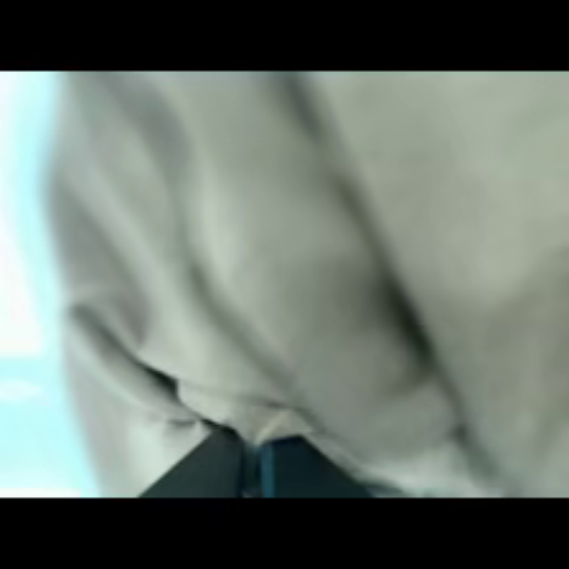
Estimate the distance from the camera to the point at (201, 450). [cm] 15.8
Please give distance of the point at (201, 450) from the point at (199, 463). [cm] 0.9
How far does the point at (199, 463) lie from the point of view of this shot? [cm] 14.9
Please tell me the depth of the point at (209, 461) as seen from the camera. [cm] 15.1
